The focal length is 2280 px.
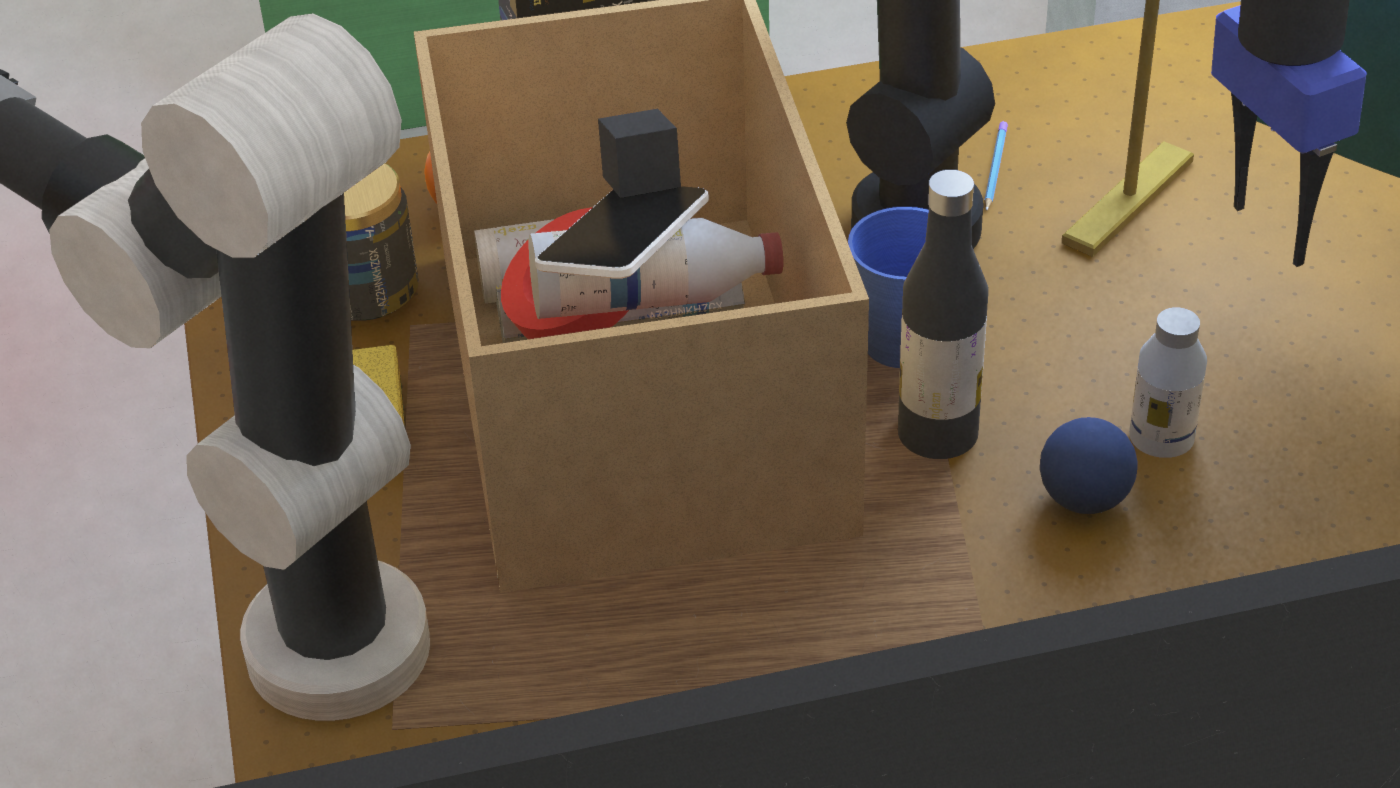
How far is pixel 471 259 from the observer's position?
1860 mm

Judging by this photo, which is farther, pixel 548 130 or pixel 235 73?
pixel 548 130

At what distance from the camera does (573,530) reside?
5.124 feet

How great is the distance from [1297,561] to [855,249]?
1.307ft

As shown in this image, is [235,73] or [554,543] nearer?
[235,73]

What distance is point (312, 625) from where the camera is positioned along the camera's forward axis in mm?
1481

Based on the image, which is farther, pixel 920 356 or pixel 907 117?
pixel 907 117

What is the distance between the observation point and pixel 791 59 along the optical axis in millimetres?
3288

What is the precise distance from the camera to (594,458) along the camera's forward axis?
1520mm

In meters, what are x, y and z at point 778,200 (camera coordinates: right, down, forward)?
(0.059, -0.146, 1.715)

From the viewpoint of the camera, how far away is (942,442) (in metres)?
1.663

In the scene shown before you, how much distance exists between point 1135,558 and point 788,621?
250 millimetres

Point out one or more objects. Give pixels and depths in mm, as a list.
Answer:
- ball [1088,465]: 1583 mm

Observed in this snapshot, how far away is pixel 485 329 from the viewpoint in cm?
179.5

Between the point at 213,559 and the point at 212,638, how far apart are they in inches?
35.64

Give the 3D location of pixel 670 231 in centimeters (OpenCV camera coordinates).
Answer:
(-2.1, -11.3, 159.0)

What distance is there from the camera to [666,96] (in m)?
1.790

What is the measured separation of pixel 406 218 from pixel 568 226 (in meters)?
0.146
